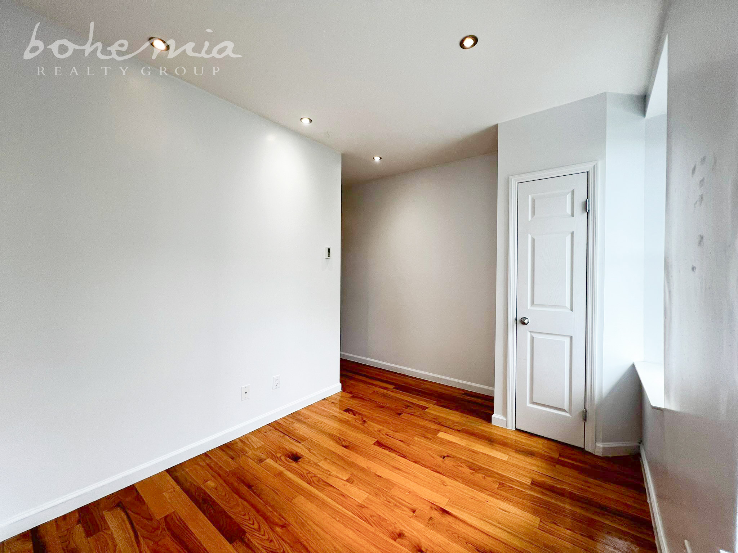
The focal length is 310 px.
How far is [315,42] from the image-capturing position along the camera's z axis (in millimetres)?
1826

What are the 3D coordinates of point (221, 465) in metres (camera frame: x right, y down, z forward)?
(-1.01, 1.30, 2.14)

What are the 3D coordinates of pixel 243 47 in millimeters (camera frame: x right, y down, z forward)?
(-749, -1370, 1869)

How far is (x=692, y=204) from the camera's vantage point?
110cm

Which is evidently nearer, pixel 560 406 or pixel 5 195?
pixel 5 195

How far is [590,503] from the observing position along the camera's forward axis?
1.80 metres

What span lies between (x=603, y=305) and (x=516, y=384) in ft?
3.01

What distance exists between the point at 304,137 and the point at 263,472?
2.85 metres

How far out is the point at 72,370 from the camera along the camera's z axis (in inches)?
68.4

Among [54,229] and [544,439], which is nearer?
[54,229]

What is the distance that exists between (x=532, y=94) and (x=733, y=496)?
2.45 meters

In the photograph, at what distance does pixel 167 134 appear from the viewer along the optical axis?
212cm

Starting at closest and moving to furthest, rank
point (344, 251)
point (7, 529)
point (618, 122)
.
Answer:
point (7, 529)
point (618, 122)
point (344, 251)

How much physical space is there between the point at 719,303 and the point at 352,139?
2.94m

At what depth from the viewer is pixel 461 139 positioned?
3.08 metres

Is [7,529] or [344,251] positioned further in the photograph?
[344,251]

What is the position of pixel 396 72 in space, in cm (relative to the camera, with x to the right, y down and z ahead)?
(18, -136, 207)

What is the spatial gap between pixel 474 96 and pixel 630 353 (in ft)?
7.16

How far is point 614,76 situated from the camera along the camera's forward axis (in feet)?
6.79

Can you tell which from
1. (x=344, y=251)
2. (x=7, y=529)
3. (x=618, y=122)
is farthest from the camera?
(x=344, y=251)

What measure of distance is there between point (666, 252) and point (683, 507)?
107 cm

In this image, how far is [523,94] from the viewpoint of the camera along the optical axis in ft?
7.55

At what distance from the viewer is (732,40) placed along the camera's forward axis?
0.77m
